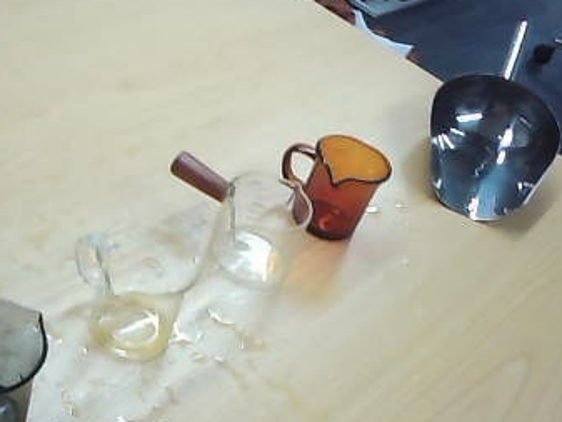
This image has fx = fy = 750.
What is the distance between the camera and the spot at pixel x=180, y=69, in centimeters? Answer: Looks like 71.0 centimeters.
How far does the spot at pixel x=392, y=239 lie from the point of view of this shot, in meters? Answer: Approximately 0.611 meters.
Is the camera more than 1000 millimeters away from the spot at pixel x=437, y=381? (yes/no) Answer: No
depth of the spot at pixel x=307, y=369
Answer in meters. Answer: Approximately 0.477 meters.
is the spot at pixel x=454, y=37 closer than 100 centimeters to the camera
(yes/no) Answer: No
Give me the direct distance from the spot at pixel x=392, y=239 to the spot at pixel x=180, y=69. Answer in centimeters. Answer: roughly 25.9 centimeters
